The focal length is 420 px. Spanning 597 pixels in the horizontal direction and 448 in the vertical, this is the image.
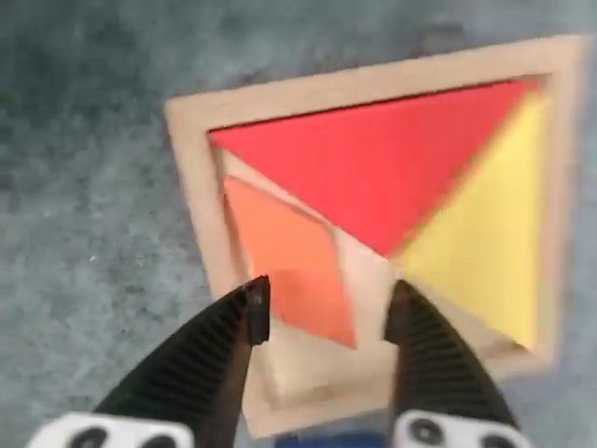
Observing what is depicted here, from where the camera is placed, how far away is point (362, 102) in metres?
0.119

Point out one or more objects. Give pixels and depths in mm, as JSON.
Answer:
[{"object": "yellow triangle", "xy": [476, 253], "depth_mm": 142}, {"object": "red triangle", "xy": [373, 168], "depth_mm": 127}]

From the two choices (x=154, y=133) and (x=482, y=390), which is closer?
(x=482, y=390)

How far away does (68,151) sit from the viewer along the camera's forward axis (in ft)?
0.397

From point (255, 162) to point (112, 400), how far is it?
0.070 meters

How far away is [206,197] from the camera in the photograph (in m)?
0.123

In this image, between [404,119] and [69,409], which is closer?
[404,119]

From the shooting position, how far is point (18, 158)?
4.71 inches

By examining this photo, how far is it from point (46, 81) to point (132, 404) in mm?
89

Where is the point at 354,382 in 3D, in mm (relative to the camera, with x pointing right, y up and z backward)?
(18, -60, -159)

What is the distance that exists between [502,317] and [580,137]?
68 millimetres

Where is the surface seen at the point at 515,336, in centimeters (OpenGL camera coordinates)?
(7.8, -4.2, -15.8)

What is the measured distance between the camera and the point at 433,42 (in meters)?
0.126

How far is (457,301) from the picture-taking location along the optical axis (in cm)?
15.0

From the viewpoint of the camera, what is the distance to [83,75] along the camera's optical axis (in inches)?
4.52

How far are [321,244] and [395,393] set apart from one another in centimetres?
6.1

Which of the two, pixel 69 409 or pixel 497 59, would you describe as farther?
pixel 69 409

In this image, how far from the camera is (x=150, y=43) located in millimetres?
115
